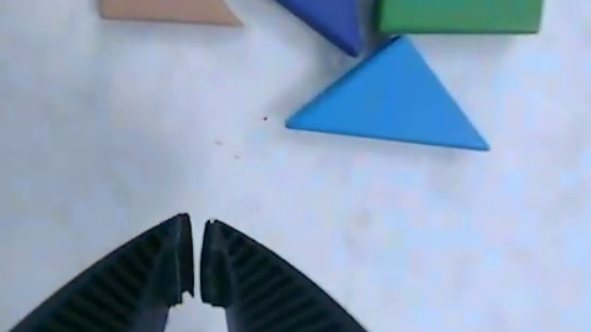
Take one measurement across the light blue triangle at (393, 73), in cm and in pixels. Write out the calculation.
Actual size ~ 2.4 cm
Edges: (386, 139), (398, 37)
Apparent size = sqrt((398 - 386)**2 + (139 - 37)**2) = 103 px
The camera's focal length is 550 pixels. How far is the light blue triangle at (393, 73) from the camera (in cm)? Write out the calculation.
Distance from the camera = focal length * actual size / apparent size = 550 * 2.4 / 103 = 12.8 cm
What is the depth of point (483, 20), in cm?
12.4
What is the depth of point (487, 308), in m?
0.148
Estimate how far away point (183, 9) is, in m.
0.132
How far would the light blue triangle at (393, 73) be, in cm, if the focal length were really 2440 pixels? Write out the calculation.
Distance from the camera = focal length * actual size / apparent size = 2440 * 2.4 / 103 = 56.9 cm
